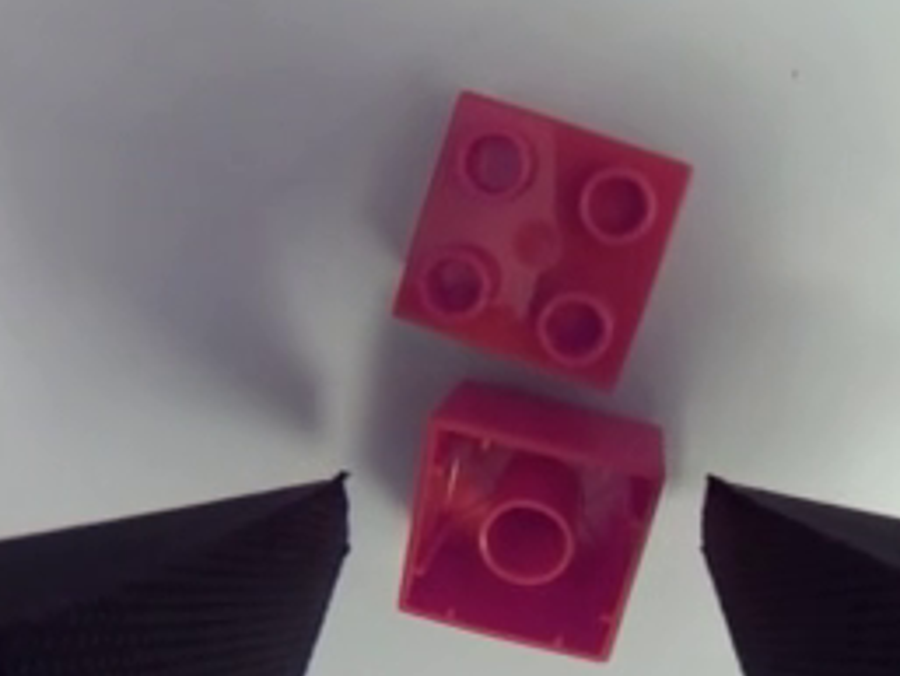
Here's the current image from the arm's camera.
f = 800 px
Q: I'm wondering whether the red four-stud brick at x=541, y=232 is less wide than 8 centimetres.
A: Yes.
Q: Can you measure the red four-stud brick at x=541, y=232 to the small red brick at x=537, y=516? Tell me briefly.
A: My estimate is 4.0 centimetres.
